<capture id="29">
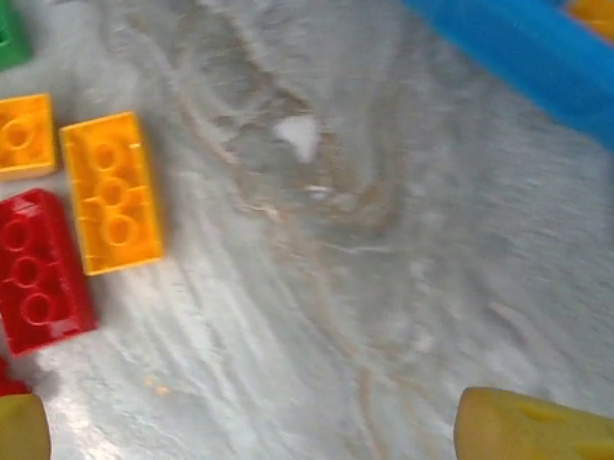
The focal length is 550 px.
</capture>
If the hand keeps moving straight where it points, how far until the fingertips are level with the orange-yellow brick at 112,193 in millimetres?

approximately 142 millimeters

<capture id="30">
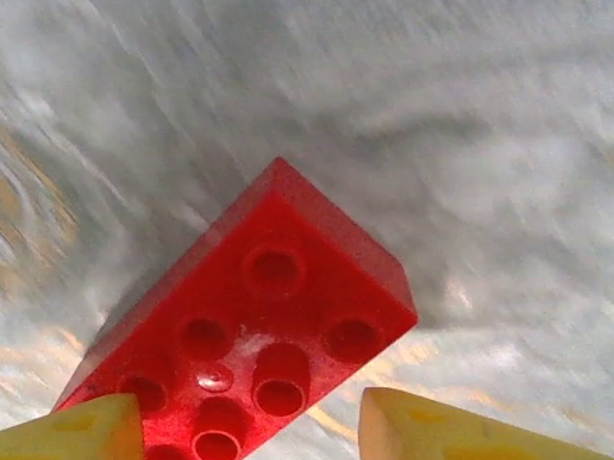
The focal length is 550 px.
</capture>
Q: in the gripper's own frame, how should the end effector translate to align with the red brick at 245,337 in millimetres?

1 millimeter left, 15 millimeters up

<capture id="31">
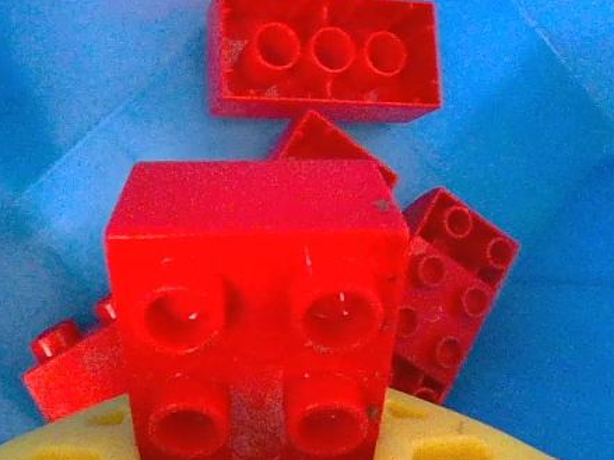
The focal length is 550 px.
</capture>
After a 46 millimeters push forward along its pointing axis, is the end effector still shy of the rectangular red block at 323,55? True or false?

true

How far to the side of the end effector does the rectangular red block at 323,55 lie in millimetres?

21 millimeters right

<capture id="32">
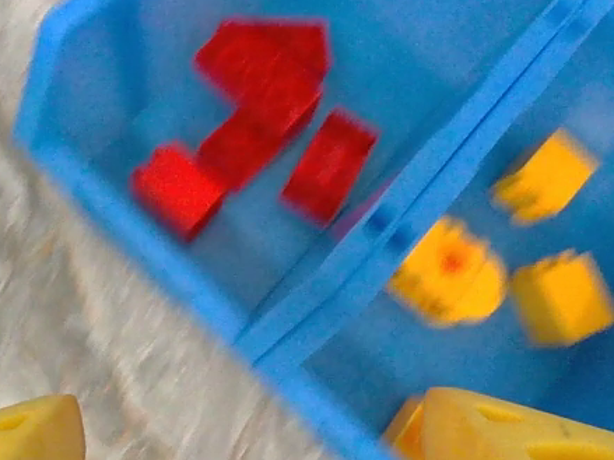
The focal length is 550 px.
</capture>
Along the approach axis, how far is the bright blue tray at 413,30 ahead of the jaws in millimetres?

approximately 286 millimeters

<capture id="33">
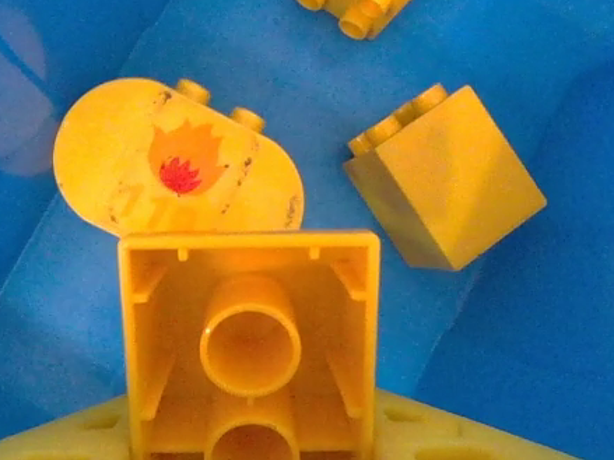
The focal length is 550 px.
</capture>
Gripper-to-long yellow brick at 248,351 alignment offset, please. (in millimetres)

1 millimeter left, 21 millimeters up

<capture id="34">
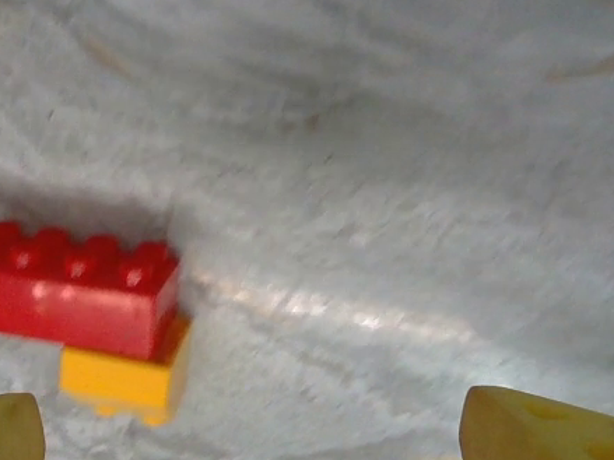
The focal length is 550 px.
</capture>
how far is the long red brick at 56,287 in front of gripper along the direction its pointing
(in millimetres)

approximately 55 millimeters

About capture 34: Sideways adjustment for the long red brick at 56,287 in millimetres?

52 millimeters left

